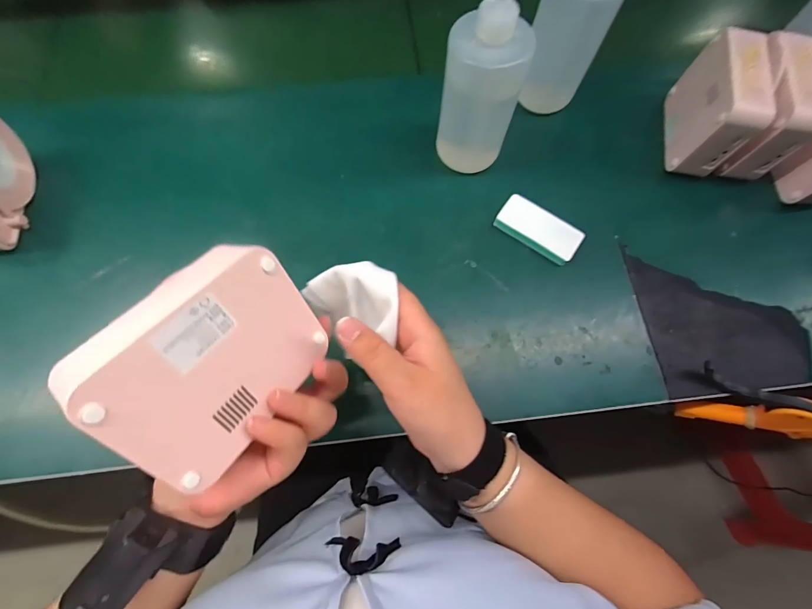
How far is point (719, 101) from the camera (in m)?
0.407
